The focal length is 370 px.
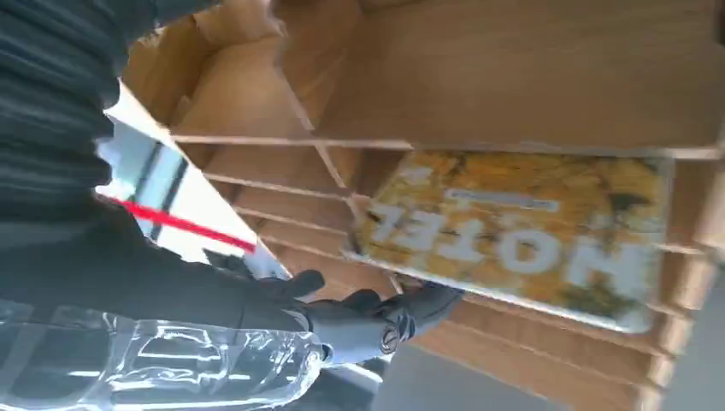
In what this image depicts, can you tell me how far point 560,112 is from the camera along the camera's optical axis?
0.065 meters

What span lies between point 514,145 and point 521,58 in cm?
2.1

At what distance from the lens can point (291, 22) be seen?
0.097 meters

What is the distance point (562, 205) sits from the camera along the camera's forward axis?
5.6 cm

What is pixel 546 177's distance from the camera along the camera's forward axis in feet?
0.201

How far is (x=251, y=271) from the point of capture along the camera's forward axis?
1.559m

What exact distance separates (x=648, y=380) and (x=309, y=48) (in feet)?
0.487

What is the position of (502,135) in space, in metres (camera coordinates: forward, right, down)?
(0.069, 0.026, -0.014)

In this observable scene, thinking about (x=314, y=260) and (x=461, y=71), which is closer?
(x=461, y=71)

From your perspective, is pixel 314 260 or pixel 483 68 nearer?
pixel 483 68

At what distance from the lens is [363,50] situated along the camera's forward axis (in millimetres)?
105

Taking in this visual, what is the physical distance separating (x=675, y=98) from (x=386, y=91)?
2.23 inches

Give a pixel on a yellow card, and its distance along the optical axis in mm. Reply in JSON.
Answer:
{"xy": [522, 235], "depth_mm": 56}

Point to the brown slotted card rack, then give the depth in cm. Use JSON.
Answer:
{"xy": [513, 77], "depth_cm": 7.4}

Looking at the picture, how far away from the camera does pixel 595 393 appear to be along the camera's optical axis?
144 mm

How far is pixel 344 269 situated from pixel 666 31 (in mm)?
155

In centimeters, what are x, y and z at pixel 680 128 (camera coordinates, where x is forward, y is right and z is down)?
(5.4, 4.7, -1.2)

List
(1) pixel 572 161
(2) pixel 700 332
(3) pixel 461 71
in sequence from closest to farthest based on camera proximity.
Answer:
(1) pixel 572 161 < (3) pixel 461 71 < (2) pixel 700 332

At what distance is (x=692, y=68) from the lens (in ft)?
0.187
